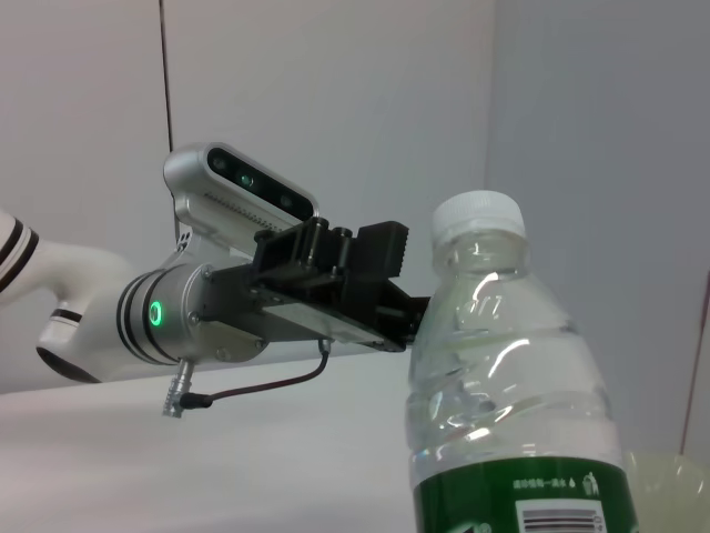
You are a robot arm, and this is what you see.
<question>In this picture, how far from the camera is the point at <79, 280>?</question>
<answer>18.9in</answer>
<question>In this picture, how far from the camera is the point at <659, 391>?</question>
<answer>24.1in</answer>
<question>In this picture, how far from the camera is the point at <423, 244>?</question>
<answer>34.6in</answer>
